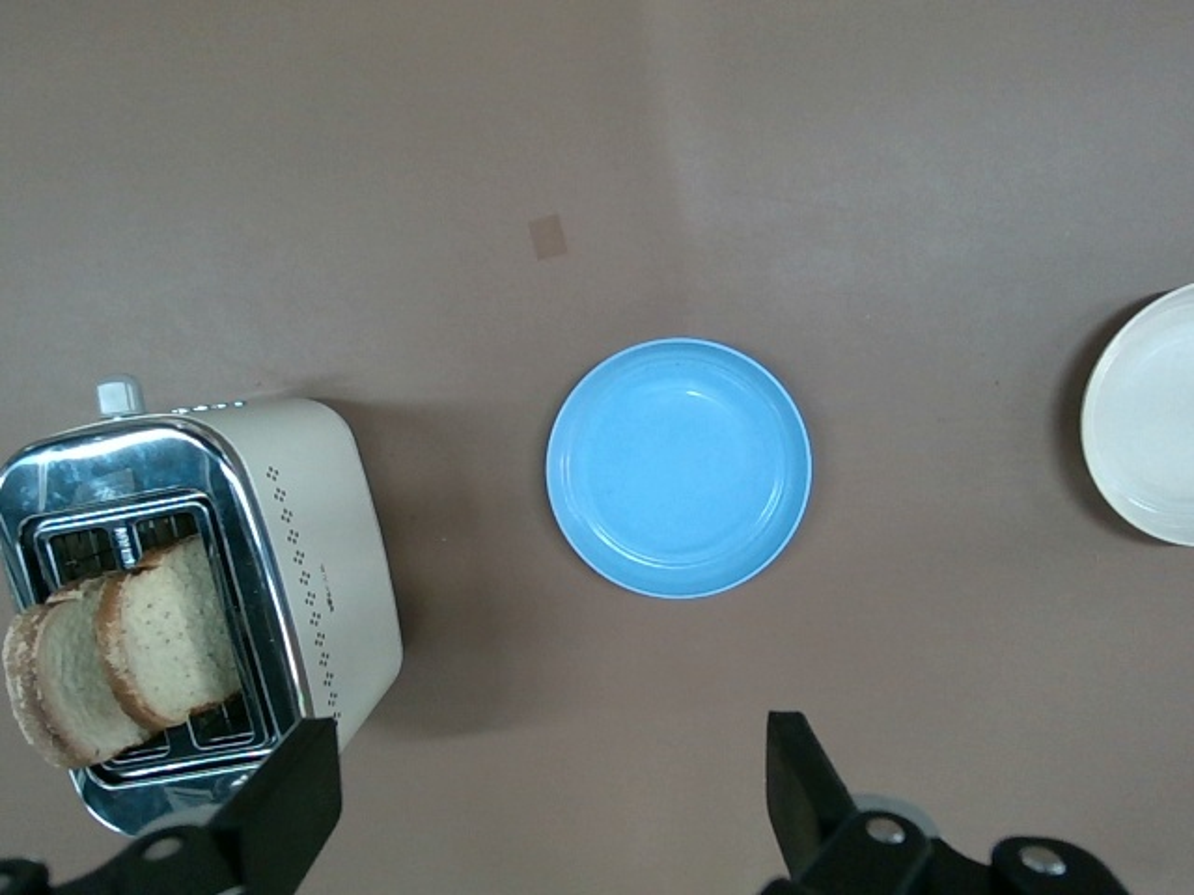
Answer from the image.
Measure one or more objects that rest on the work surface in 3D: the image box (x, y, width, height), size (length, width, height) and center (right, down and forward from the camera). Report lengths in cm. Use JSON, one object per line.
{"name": "blue plate", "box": [547, 337, 265, 262], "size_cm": [19.4, 19.4, 1.7], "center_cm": [6.3, 1.7, 55.7]}

